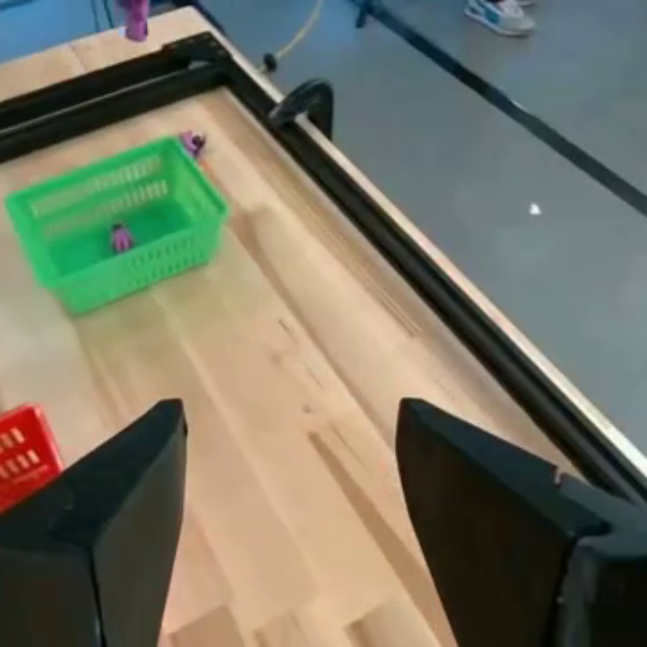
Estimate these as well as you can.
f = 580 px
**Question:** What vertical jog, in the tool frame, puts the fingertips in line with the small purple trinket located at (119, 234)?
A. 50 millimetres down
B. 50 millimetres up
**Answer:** A. 50 millimetres down

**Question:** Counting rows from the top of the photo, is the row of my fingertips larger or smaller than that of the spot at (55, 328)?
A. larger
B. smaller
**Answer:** A. larger

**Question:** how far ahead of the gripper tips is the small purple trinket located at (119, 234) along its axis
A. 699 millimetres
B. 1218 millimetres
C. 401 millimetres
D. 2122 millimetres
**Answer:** C. 401 millimetres

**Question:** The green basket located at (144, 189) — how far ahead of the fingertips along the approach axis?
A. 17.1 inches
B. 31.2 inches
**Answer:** A. 17.1 inches

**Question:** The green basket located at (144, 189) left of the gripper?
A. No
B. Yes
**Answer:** B. Yes

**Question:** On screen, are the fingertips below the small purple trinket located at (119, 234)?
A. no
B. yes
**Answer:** B. yes

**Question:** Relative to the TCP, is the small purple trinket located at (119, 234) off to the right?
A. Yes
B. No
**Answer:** B. No

